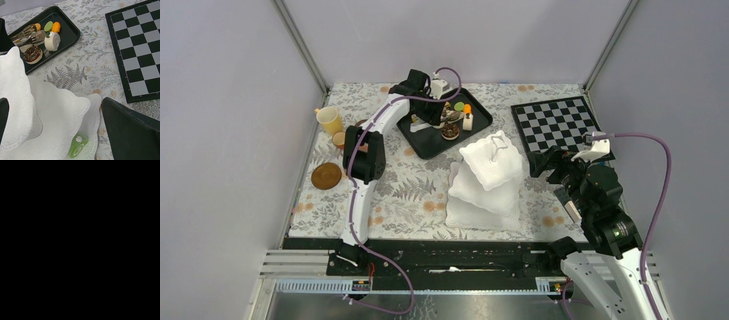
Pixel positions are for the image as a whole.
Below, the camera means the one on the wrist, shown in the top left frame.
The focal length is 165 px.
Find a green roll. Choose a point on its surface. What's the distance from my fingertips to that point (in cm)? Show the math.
Where the fingertips would meet: at (54, 101), depth ≈ 14.9 cm
Green roll: at (76, 144), depth ≈ 36.0 cm
Ahead = object depth − fingertip depth = 36.0 − 14.9 = 21.1 cm
Right of the fingertips ≈ 4.7 cm
Down from the fingertips ≈ 12.1 cm
Straight-line distance = √(ahead² + right² + down²) = √(21.1² + 4.7² + 12.1²) = 24.8 cm
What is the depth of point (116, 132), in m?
0.115
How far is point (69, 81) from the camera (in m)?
0.502
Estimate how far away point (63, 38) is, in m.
0.593
